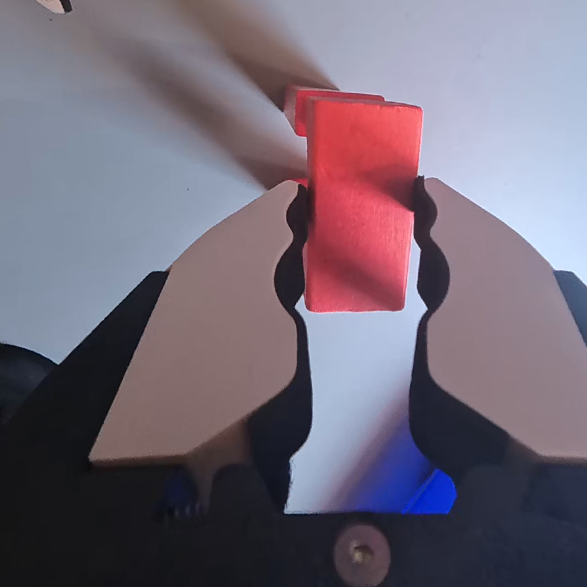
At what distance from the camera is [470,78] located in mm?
228

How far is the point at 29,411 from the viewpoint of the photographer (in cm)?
7.8

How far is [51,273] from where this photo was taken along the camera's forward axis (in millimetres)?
261

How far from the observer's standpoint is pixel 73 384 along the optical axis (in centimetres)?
8.1

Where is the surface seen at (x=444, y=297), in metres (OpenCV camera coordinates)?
(0.028, 0.000, 0.087)

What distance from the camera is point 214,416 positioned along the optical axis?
7.3 cm

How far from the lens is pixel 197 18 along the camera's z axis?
21.3 centimetres

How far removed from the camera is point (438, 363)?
7.5cm

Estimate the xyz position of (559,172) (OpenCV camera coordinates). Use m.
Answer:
(0.154, -0.069, 0.252)

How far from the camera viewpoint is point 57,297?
10.48 inches

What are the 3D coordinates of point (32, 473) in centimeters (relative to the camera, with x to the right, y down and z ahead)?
(-3.2, 2.1, 7.1)

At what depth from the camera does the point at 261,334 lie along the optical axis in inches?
3.30
